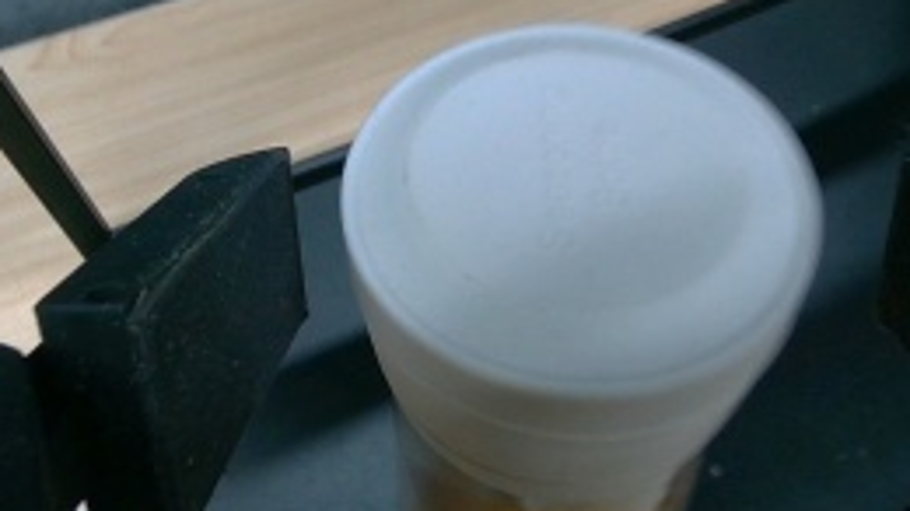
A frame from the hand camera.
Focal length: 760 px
Question: Let me know whether the white lid exceeds 30 mm in width.
a: No
b: Yes
Answer: b: Yes

